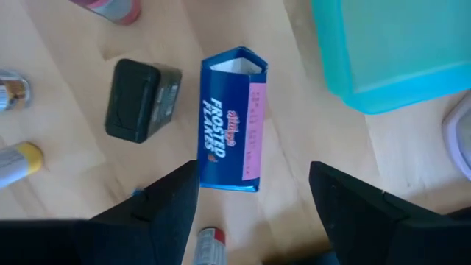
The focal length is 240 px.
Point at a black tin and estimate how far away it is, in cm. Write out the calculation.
Location: (140, 99)
Edges: (135, 142), (149, 64)
Size in the image = sqrt((149 - 135)^2 + (142 - 64)^2) = 79 px
Actual size: about 5.7 cm
Distance from the camera = focal length * actual size / size in the image = 240 * 5.7 / 79 = 17.3 cm
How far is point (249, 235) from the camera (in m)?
0.292
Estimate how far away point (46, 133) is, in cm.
25.7
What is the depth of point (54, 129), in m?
0.257
